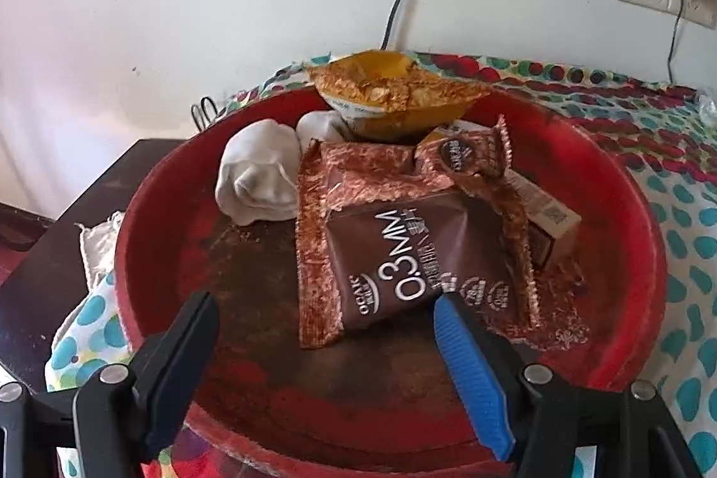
What does the white cloth at column 256, row 185 measure across (inches)? 2 inches.
Depth comparison between the round red tray and the white cloth at column 256, row 185: which is farther? The white cloth.
From where this photo was taken, how far away is the brown foil snack packet at column 394, row 231 (inches)? 7 inches.
